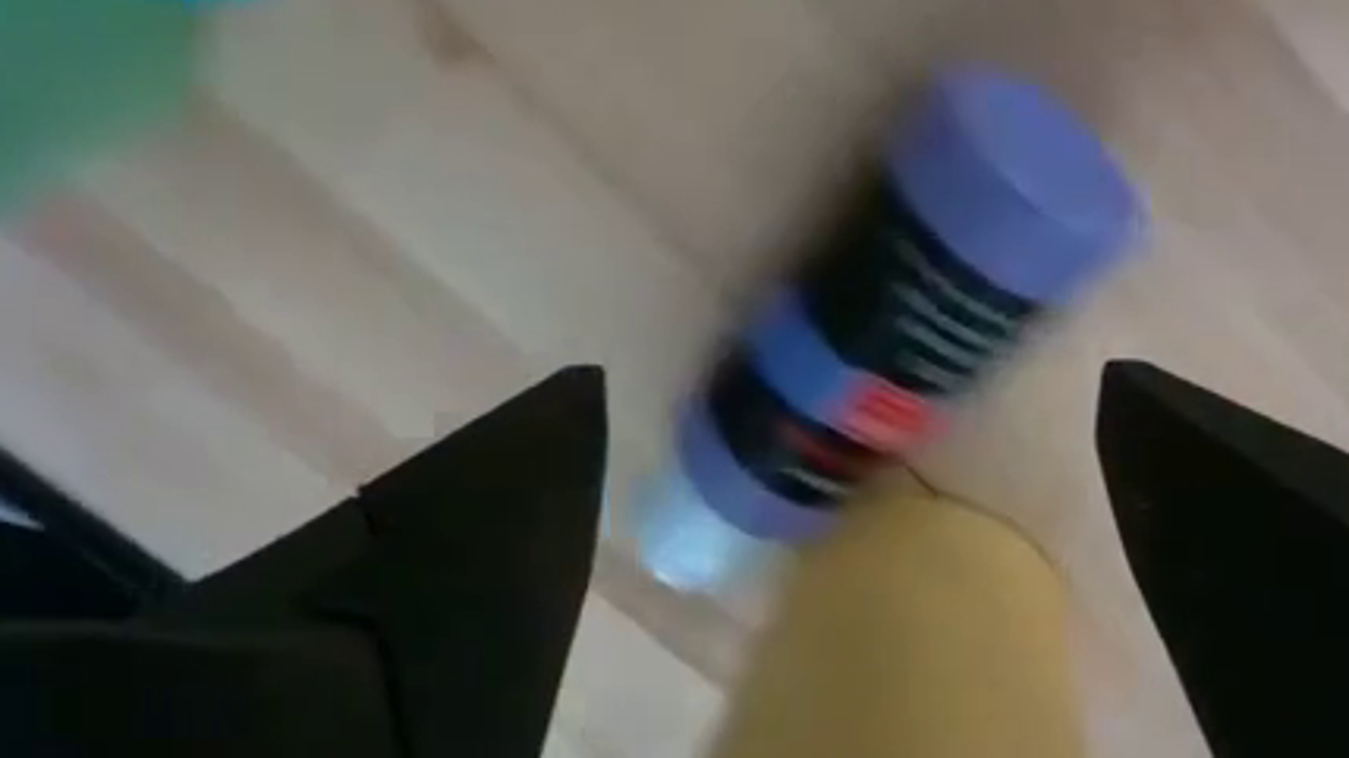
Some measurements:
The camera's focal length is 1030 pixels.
Operator: Check whether the width of the purple bottle is under 7 cm. (Y/N)
Robot: Y
Operator: Give the depth of the purple bottle relative to the camera. Answer in centimetres. Tell me briefly.
Robot: I'd say 13.7 cm.
